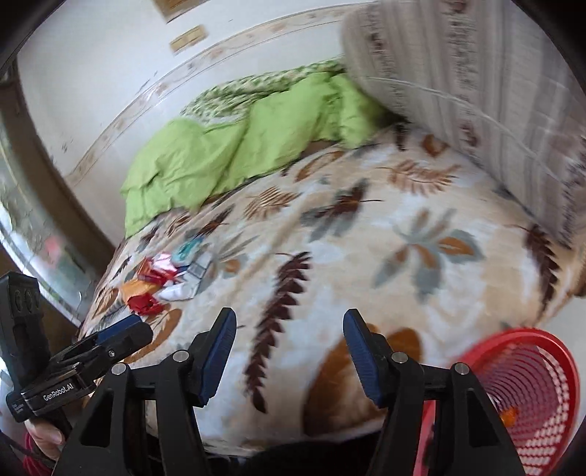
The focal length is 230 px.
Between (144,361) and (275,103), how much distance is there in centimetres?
79.8

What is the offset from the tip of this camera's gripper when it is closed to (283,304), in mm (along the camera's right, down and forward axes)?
(-8, 29, 156)

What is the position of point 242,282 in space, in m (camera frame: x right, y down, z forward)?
(-0.074, 0.048, 0.352)

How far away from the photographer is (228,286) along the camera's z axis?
359mm

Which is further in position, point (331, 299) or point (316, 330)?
point (331, 299)

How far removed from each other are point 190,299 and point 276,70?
96.5cm

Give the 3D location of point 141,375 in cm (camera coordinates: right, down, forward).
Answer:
(-5.5, 4.6, 6.1)

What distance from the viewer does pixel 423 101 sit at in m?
0.34

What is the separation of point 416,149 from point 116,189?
1.41 meters

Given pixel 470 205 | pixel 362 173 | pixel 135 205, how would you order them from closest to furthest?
pixel 470 205
pixel 362 173
pixel 135 205

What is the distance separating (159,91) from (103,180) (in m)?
0.61

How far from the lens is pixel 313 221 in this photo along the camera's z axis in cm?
39.9

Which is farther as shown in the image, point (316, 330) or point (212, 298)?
point (212, 298)

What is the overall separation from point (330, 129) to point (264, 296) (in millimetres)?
593

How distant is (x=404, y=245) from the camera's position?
27.2cm

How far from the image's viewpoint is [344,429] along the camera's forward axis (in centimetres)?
16.6

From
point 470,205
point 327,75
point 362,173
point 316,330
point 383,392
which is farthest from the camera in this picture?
point 327,75

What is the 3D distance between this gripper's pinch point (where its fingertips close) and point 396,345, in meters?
0.14

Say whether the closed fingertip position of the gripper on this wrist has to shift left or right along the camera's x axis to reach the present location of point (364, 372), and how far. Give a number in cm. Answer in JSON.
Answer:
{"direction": "right", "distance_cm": 3.0}

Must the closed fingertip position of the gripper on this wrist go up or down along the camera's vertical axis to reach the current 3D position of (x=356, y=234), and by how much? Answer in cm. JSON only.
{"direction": "up", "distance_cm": 6.4}

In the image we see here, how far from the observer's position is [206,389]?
6.5 centimetres

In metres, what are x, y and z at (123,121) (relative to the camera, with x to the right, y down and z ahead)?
(-0.834, -0.661, 0.754)

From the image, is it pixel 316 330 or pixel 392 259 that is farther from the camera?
pixel 392 259

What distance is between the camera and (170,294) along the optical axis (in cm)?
38.7

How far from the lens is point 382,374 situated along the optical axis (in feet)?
0.22

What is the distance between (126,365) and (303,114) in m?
0.71

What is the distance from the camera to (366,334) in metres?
0.09
